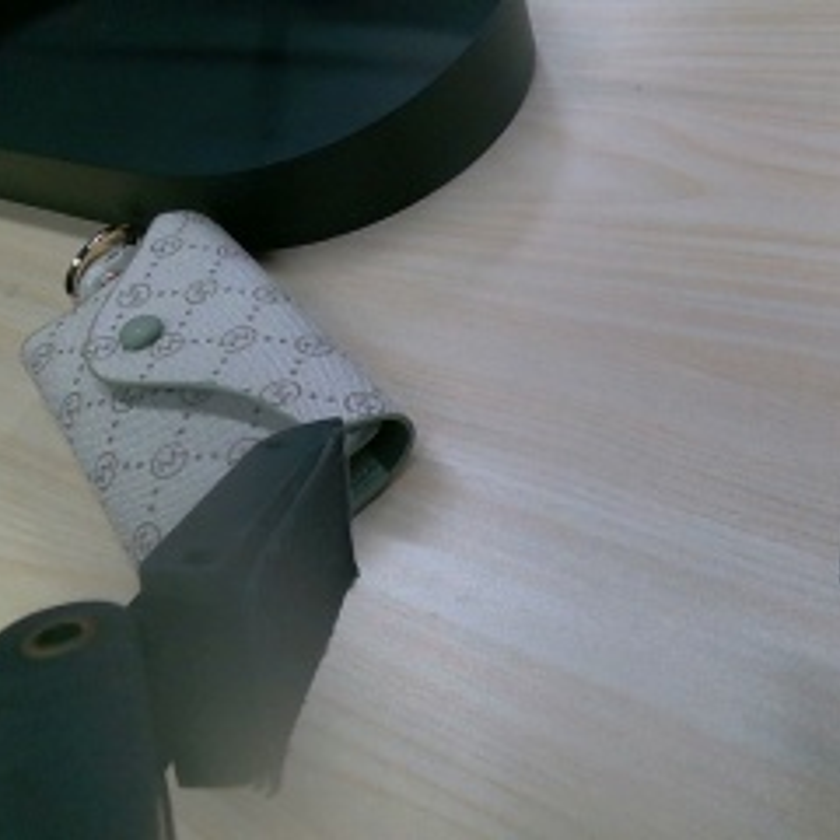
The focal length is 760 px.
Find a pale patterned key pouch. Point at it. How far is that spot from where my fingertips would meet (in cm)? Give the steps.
Where the fingertips would meet: pixel (591, 463), depth ≈ 11.2 cm
Pale patterned key pouch: pixel (183, 365), depth ≈ 17.3 cm
Ahead = object depth − fingertip depth = 17.3 − 11.2 = 6.1 cm
Right of the fingertips ≈ -8.8 cm
Down from the fingertips ≈ -1.9 cm
Straight-line distance = √(ahead² + right² + down²) = √(6.1² + (-8.8)² + (-1.9)²) = 10.9 cm
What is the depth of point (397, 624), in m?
0.158
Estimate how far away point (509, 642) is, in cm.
15.2
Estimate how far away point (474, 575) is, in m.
0.161
